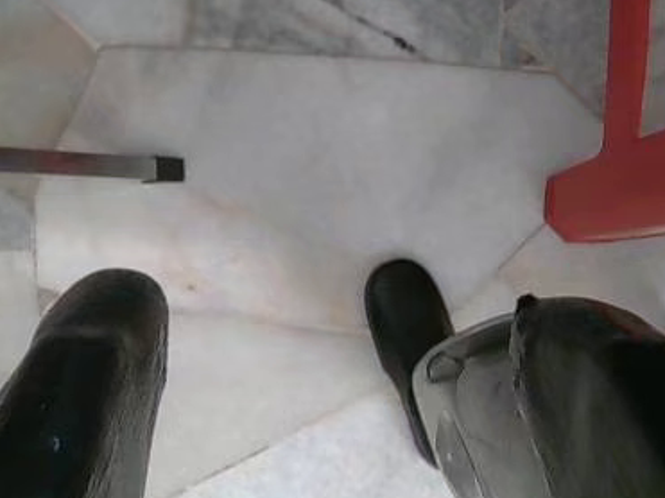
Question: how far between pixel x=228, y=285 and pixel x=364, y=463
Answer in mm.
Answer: 206

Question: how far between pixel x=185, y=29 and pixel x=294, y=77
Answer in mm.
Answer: 110

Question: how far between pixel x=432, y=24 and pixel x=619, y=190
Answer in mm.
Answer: 229

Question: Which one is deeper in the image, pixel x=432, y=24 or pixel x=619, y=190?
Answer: pixel x=432, y=24

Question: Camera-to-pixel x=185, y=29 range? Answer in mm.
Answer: 653

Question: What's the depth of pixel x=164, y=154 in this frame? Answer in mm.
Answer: 659

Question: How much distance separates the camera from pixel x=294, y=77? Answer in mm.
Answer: 659

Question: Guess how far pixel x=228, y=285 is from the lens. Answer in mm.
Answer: 665

